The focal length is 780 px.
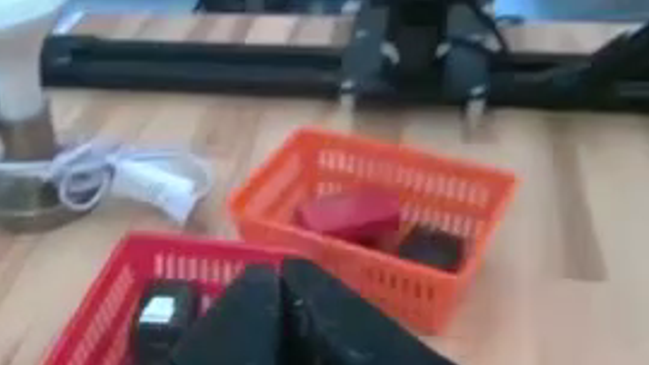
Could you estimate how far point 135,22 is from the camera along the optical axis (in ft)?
2.783

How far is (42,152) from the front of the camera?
1.781ft

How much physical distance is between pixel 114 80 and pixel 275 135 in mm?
183

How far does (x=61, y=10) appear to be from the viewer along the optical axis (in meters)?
0.491

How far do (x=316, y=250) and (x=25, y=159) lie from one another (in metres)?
0.235

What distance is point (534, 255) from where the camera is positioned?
1.728 ft

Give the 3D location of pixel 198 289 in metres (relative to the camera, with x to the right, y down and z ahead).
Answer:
(-0.069, 0.058, 0.419)

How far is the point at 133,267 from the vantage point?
45.2 centimetres

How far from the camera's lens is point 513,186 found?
0.493 meters

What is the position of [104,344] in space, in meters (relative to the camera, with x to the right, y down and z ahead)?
(-0.122, 0.089, 0.419)

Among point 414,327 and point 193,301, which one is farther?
point 414,327

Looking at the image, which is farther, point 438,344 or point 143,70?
point 143,70

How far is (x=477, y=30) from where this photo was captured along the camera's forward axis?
711 mm

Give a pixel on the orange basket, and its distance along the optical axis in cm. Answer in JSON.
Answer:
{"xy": [364, 222], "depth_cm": 50.3}

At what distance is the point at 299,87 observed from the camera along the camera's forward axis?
70.1cm

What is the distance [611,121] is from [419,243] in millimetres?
257

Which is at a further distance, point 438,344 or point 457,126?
point 457,126

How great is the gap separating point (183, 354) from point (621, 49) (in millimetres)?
638
